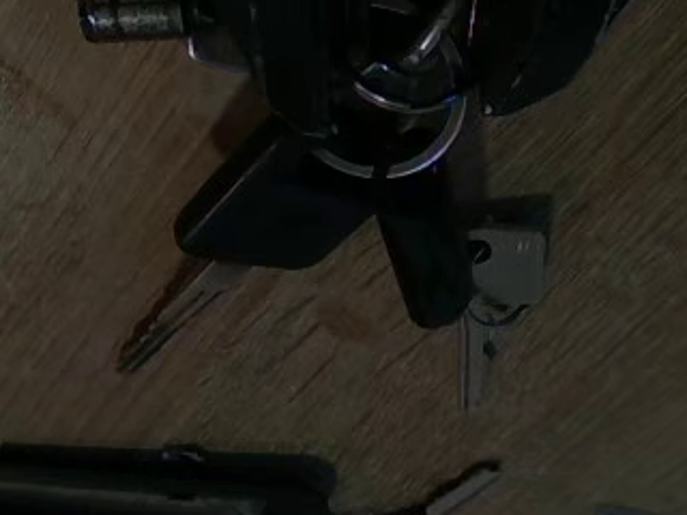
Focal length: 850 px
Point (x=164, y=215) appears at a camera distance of 14.7cm.
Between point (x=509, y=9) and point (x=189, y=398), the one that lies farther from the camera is point (x=189, y=398).
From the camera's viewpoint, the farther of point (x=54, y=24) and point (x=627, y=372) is point (x=627, y=372).
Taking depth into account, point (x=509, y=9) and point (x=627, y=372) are 13.3cm apart.
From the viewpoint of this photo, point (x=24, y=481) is 18.0cm away.
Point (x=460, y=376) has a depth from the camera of 18.8cm.
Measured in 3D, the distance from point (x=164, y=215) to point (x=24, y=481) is 7.3cm.
